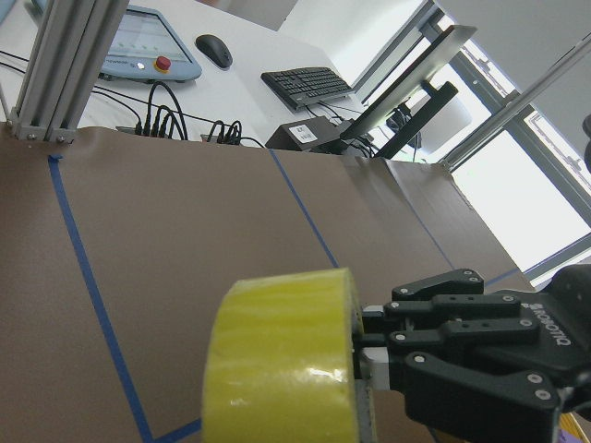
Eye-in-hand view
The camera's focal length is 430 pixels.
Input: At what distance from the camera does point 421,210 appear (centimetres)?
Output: 108.7 cm.
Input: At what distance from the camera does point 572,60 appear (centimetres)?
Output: 120.9 cm.
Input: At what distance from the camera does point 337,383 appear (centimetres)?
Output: 15.7 cm.
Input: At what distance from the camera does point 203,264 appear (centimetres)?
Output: 55.8 cm.
